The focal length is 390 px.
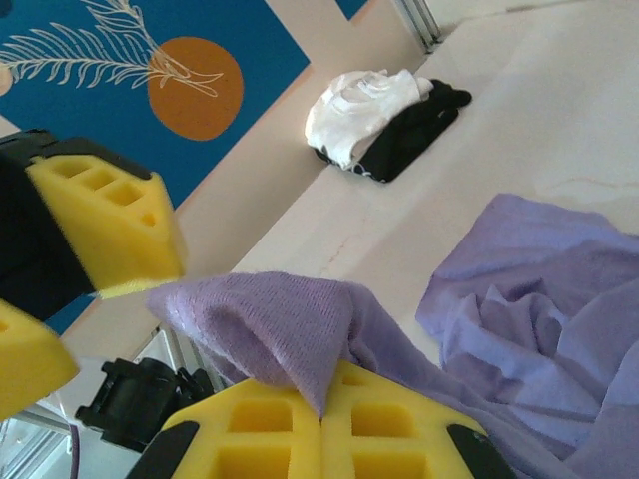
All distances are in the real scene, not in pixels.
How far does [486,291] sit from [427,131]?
29.0 cm

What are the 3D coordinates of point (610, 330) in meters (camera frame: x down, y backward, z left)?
(0.059, -0.250, -0.189)

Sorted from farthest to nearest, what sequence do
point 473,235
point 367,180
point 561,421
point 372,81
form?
point 372,81 → point 367,180 → point 473,235 → point 561,421

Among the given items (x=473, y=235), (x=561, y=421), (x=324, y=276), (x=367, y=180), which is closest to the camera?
(x=561, y=421)

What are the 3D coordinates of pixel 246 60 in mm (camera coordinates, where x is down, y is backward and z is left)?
(-308, -670, 123)

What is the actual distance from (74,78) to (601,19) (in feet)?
2.369

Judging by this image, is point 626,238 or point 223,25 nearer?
point 626,238

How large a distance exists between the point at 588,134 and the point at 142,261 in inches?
17.87

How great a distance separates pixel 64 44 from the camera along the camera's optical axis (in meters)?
0.551

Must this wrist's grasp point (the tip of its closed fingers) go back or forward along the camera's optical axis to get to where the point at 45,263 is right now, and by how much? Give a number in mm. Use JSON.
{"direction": "forward", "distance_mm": 62}

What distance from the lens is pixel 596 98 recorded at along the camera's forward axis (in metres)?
0.426

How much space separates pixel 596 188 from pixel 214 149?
0.562 m

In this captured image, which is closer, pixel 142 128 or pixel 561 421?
pixel 561 421

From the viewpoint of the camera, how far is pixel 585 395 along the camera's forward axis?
233 mm

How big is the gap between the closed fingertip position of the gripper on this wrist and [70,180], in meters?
0.105

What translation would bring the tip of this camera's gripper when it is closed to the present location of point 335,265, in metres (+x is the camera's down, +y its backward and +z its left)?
(0.002, -0.438, -0.024)

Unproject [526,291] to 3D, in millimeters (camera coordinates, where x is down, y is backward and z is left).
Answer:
(42, -316, -170)

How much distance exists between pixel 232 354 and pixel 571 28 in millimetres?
652

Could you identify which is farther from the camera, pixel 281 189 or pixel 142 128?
pixel 281 189

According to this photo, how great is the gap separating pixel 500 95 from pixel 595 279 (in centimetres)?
32.6

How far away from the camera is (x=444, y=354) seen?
0.327 m

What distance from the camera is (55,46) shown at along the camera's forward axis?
0.547m

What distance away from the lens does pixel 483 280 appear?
0.365m

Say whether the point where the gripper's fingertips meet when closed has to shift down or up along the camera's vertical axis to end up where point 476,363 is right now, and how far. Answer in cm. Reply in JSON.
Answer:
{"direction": "down", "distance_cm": 6.1}

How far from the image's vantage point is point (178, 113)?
646 millimetres

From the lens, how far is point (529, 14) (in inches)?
23.75

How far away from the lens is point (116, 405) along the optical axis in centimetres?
39.0
